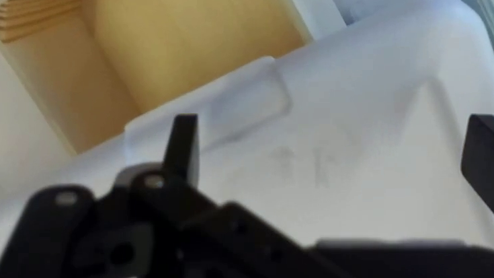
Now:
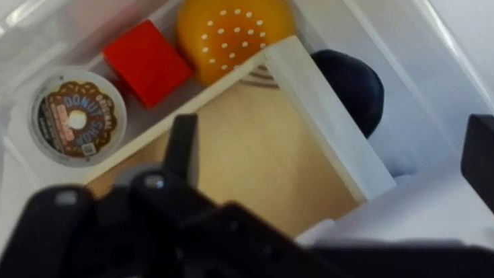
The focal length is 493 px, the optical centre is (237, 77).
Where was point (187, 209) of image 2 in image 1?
on the gripper
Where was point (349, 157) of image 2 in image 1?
out of view
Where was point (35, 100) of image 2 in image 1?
out of view
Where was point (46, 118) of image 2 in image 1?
out of view
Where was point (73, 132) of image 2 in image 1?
out of view
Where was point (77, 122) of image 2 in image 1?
out of view
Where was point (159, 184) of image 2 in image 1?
on the gripper
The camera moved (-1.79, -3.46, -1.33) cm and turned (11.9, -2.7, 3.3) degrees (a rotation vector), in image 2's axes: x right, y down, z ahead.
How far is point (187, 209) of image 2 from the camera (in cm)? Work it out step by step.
Same point in image 1: it moves with the camera, so can't triangulate
Depth by eye: about 10.2 cm
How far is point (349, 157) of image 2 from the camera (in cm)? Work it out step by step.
Same point in image 1: out of view, so can't triangulate
Depth by eye: about 22.3 cm
